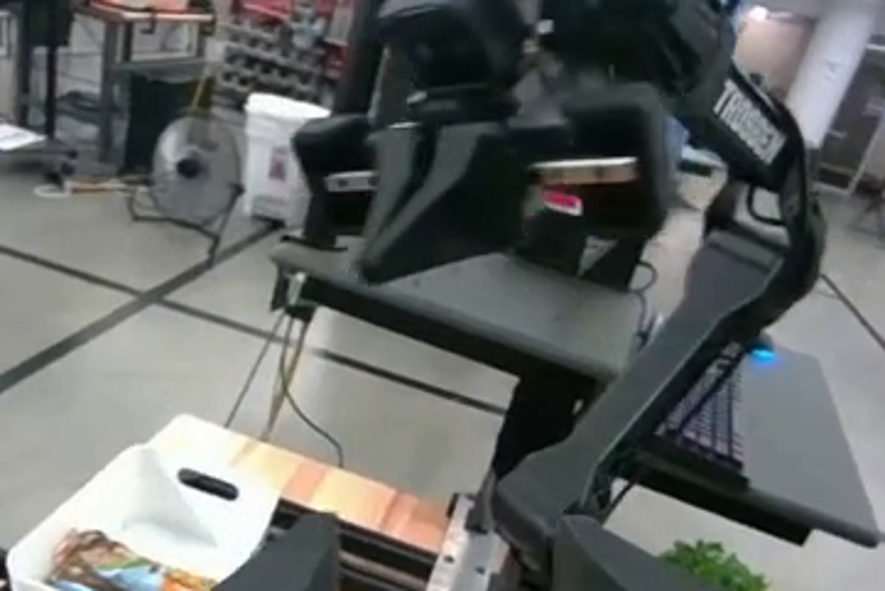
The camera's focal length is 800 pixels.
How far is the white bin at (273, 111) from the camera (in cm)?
377.3
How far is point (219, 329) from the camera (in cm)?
305.1
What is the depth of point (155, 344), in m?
2.847
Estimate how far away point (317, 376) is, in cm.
287.1
